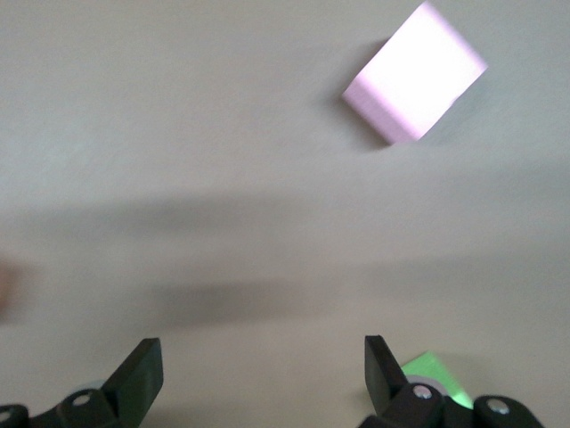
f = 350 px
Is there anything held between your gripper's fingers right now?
No, the space between the fingers is empty.
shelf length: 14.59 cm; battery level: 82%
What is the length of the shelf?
14.59 cm
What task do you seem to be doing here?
Picking up or sorting blocks
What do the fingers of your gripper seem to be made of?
They seem to be made of black plastic or metal.
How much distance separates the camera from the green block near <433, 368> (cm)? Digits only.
29.8
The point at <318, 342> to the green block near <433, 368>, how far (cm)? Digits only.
10.1
